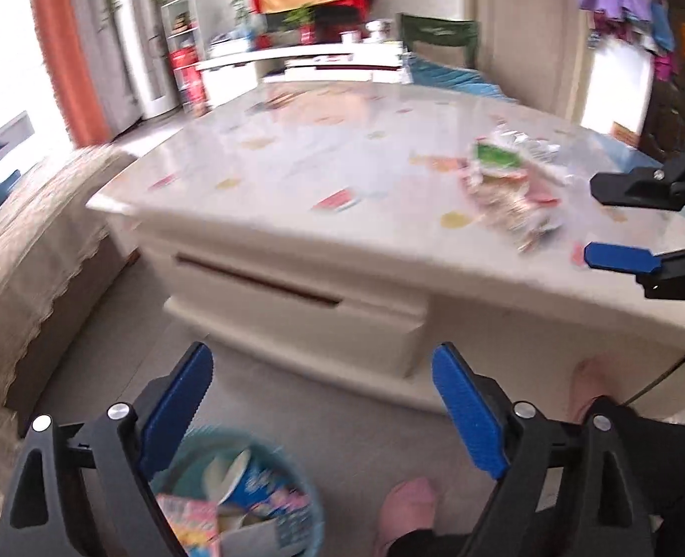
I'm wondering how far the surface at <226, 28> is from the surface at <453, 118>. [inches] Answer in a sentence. Taking depth into account, the surface at <453, 118> and the surface at <226, 28> are 100.8 in apart.
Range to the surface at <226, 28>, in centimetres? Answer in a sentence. Along the camera's viewing axis, the surface at <226, 28> is 185.4 cm out.
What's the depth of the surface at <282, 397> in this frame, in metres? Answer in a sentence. Along the camera's viewing axis, the surface at <282, 397> is 0.628 m out.
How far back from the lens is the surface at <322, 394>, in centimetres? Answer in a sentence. The surface at <322, 394> has a depth from the camera of 63.0 cm.
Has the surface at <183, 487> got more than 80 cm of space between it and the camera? No.
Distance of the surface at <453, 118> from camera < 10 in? No.
